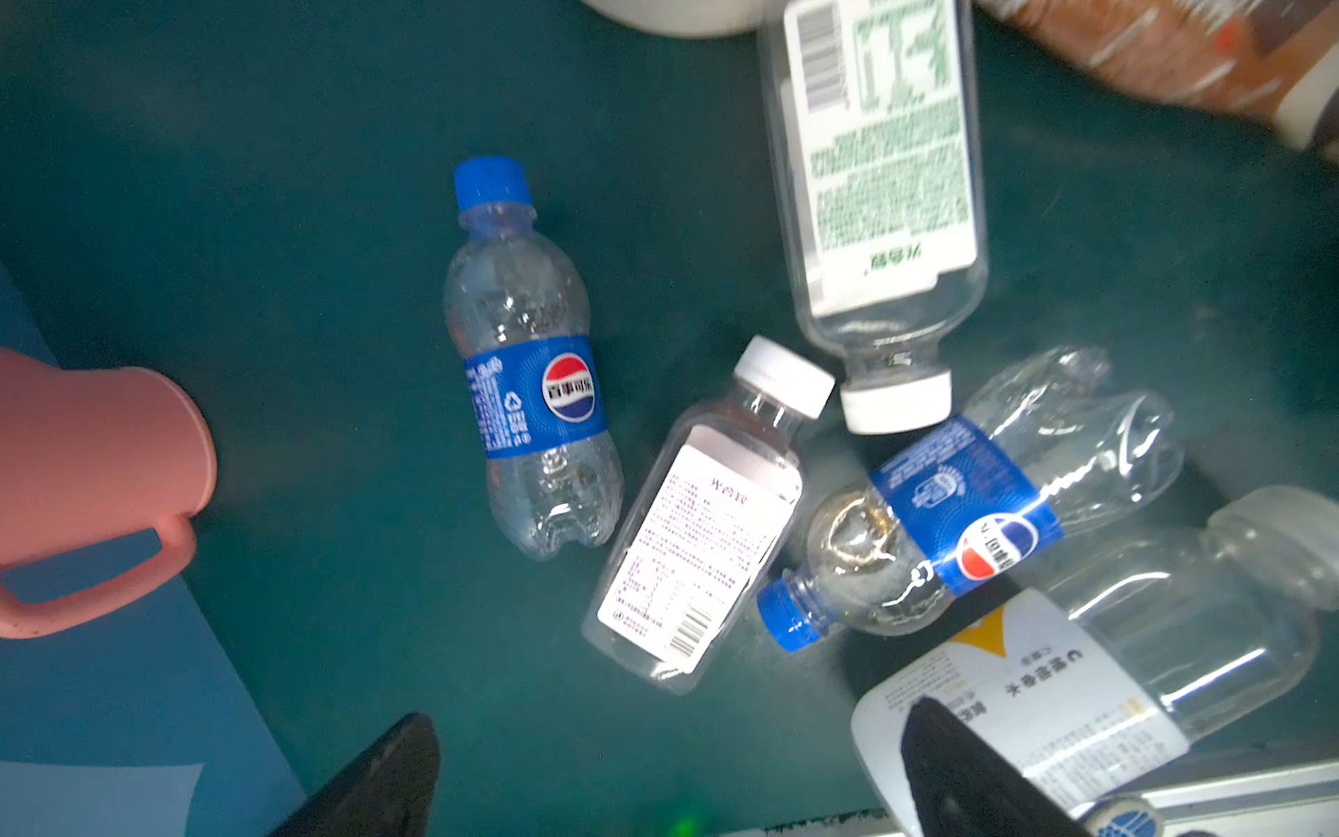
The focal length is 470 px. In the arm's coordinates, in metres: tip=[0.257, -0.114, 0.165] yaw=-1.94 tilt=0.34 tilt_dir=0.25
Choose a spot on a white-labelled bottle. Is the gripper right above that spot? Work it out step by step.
White-labelled bottle: at (704, 538)
Spot straight below the gripper: (708, 531)
Error right in the picture: about -0.002 m
Error up in the picture: about -0.003 m
Picture right, in the arm's axes = (cos(yaw), sin(yaw)) = (cos(-1.94), sin(-1.94)) = (-0.361, -0.933)
Picture up, in the arm's axes = (-sin(yaw), cos(yaw)) = (0.933, -0.361)
Move = error right * picture right + error up * picture up = -0.002 * (-0.361, -0.933) + (-0.003) * (0.933, -0.361) = (-0.002, 0.003) m
New position = tip + move = (0.257, -0.114) + (-0.002, 0.003) = (0.255, -0.111) m
Length of the move = sqrt((-0.002)^2 + 0.003^2) = 0.004 m
Lined up (within 0.02 m)? 0.004 < 0.02, so yes
